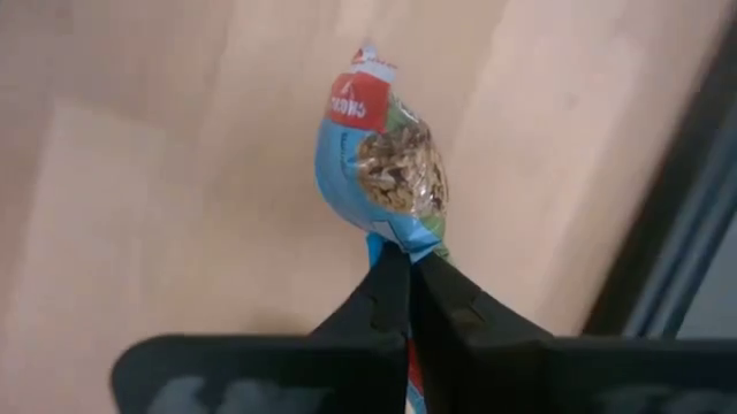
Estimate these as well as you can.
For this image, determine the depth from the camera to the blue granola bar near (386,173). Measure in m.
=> 0.091 m
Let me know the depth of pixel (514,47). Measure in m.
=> 0.145 m
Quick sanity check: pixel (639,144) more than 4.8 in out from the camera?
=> yes
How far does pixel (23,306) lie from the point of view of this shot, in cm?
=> 13.4 cm
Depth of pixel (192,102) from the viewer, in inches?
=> 5.1 in
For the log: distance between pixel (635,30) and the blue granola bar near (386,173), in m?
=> 0.138 m
